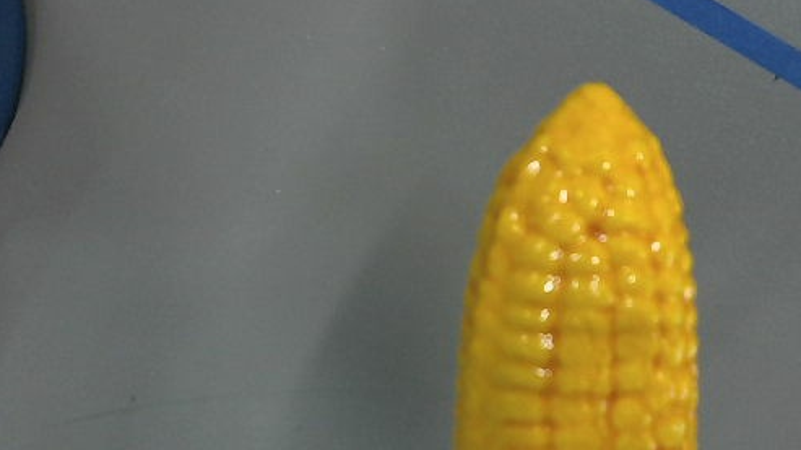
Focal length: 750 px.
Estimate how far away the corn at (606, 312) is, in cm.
12.8
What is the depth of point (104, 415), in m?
0.28
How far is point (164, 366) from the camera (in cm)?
27.5
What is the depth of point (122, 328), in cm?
27.7
